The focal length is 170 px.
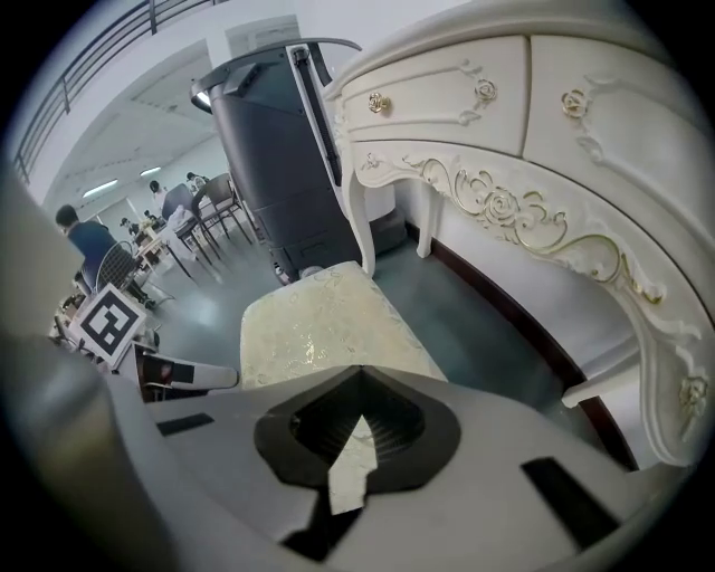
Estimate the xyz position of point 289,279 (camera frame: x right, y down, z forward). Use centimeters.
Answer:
(-35.3, -2.9, 81.5)

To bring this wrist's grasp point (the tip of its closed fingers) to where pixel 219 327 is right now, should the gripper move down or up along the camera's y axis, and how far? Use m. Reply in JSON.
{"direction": "down", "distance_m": 0.210}

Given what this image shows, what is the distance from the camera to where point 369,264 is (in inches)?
28.46

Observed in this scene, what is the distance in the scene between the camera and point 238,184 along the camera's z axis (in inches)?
20.95

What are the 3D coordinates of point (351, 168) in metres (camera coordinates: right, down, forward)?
(-0.024, -0.324, 0.412)

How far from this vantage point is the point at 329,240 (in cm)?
73.7

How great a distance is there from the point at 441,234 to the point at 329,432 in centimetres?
88.8

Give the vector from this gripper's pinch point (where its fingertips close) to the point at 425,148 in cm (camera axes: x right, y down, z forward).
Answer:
(9.5, -23.9, 7.6)

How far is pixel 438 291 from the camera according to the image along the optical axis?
731 mm

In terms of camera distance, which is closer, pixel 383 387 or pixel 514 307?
pixel 383 387

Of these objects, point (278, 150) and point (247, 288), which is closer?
point (278, 150)

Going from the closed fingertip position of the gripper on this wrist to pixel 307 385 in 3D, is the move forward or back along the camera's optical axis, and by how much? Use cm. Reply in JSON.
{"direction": "back", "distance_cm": 2.8}

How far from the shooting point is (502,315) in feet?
1.920

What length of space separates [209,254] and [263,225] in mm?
1564

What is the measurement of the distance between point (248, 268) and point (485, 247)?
59.54 inches

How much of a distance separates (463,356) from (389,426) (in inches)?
23.95

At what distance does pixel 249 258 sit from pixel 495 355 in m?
1.714

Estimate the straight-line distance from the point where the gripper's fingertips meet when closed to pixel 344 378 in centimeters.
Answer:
1.7

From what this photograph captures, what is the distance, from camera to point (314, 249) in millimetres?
739

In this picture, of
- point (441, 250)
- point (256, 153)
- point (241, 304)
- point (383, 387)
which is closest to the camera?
point (383, 387)

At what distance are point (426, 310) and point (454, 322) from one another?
4.92 inches

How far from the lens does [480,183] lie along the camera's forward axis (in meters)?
0.144

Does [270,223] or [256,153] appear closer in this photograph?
[256,153]

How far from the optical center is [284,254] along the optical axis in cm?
70.9

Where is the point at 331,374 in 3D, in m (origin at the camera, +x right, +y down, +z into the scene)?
(-0.017, 0.053, 0.092)

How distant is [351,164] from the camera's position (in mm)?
404

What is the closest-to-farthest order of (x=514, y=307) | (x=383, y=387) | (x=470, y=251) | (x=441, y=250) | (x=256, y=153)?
(x=383, y=387), (x=256, y=153), (x=514, y=307), (x=470, y=251), (x=441, y=250)
